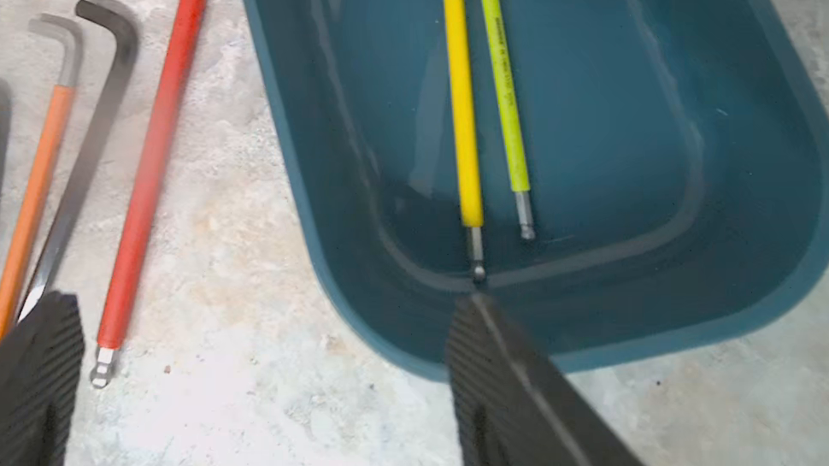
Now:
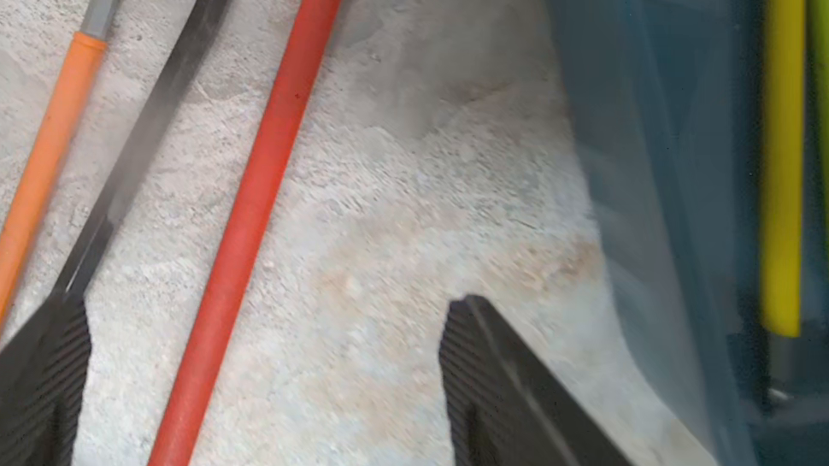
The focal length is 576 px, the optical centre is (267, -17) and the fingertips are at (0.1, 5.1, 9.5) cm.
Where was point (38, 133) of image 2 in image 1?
[38, 147]
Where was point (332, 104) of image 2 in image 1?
[196, 109]
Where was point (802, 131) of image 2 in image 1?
[470, 84]
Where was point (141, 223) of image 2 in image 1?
[96, 195]
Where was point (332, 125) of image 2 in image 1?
[197, 122]
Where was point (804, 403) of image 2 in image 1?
[497, 274]
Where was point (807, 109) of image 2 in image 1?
[472, 70]
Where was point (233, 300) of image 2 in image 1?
[141, 235]
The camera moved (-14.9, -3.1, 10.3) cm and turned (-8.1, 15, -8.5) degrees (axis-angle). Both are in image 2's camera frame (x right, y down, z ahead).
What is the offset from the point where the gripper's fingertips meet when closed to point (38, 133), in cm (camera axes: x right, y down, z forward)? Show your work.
Same point in image 1: (38, 147)
Lens distortion: small
Corrected for the turn = (38, 147) rotated by (8.1, -15, 8.5) degrees = (-172, 29)
Shift in x = -172 - 38 = -210 px
Pixels from centre = -172 - 267 = -439 px
Depth = (focal length * move right - pixels from centre * move ahead) / shift = (576 * (-14.9) - (-439) * 10.3) / (-210) = (-8582.4 - (-4521.7)) / (-210) = -4060.7 / (-210) = 19.3 cm
Right of the camera ~ -7.6 cm
Down from the camera ~ 4.7 cm
From the fingertips = (right, down, depth) - fingertips = (-7.6, 4.7, 19.3) - (0.1, 5.1, 9.5) = (-7.7, -0.4, 9.8) cm
If I closed now, would that point be between the fingertips? no
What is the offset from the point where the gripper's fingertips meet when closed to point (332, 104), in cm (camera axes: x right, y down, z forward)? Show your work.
Same point in image 1: (196, 109)
Lens distortion: small
Corrected for the turn = (196, 109) rotated by (8.1, -15, 8.5) degrees = (24, 8)
Shift in x = 24 - 332 = -308 px
Pixels from centre = 24 - 267 = -243 px
Depth = (focal length * move right - pixels from centre * move ahead) / shift = (576 * (-14.9) - (-243) * 10.3) / (-308) = (-8582.4 - (-2502.9)) / (-308) = -6079.5 / (-308) = 19.7 cm
Right of the camera ~ 2.2 cm
Down from the camera ~ 3.9 cm
From the fingertips = (right, down, depth) - fingertips = (2.2, 3.9, 19.7) - (0.1, 5.1, 9.5) = (2.1, -1.2, 10.2) cm
If I closed now, would that point be between the fingertips? no
